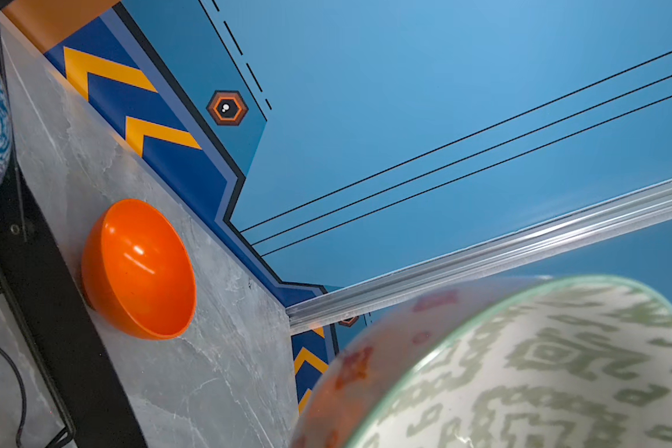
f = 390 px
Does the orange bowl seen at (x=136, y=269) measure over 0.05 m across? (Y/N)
Y
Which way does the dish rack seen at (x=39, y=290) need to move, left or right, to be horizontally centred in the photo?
right
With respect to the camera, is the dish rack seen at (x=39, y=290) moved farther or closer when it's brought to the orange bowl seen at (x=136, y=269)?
farther
